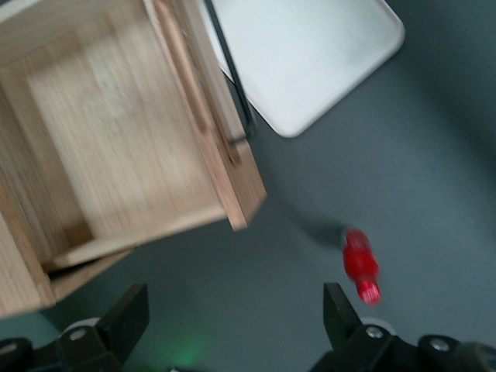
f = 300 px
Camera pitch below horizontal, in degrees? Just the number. 72
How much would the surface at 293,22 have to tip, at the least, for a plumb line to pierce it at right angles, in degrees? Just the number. 0
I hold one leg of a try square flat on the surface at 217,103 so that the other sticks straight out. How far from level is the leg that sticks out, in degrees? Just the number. 3
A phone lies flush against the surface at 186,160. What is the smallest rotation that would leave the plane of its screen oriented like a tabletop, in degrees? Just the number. 4
